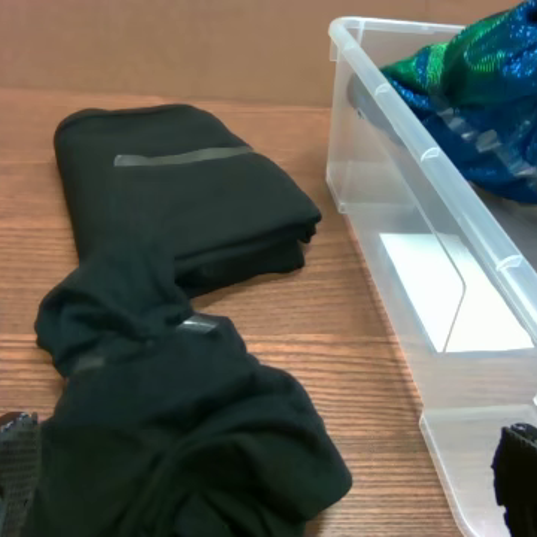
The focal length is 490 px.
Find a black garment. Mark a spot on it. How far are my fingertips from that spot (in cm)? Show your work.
Where the fingertips would meet: pixel (267, 442), depth ~ 9.5 cm
Black garment: pixel (218, 206), depth ~ 33.0 cm
Forward = object depth - fingertip depth = 33.0 - 9.5 = 23.5 cm
Right of the fingertips ~ -3.6 cm
Down from the fingertips ~ -7.7 cm
Straight-line distance = sqrt(forward**2 + right**2 + down**2) = sqrt(23.5**2 + (-3.6)**2 + (-7.7)**2) = 25.0 cm
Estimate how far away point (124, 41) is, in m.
0.532
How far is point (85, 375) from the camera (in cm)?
22.8
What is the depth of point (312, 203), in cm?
34.0
